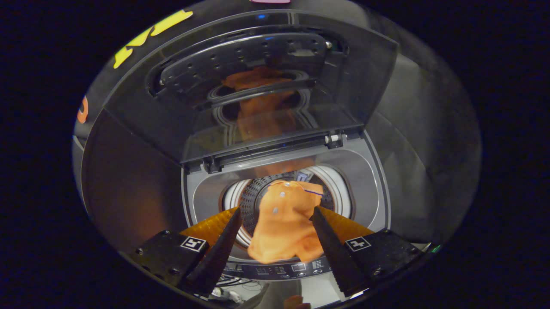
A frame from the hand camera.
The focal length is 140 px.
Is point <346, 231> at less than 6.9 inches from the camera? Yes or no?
Yes.
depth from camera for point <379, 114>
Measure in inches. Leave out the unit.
17.3
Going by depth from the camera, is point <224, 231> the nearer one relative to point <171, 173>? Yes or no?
Yes.
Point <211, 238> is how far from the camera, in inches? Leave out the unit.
3.0
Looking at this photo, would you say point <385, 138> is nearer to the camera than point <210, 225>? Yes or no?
No.
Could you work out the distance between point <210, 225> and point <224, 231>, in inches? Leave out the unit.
0.7
